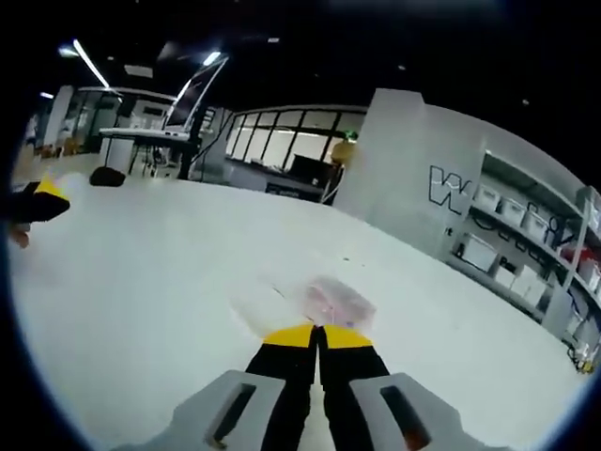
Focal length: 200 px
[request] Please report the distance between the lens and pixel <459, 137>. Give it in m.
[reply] Pixel <459, 137> sits about 1.813 meters away.
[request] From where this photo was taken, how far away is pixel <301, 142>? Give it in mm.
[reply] It's about 4042 millimeters away.
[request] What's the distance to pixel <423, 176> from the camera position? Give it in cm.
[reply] Around 217.0 centimeters.
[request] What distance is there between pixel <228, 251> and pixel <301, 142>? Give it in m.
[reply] 4.319 meters or so.
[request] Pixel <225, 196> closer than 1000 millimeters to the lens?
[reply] yep
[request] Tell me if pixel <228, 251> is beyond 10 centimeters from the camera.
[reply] yep
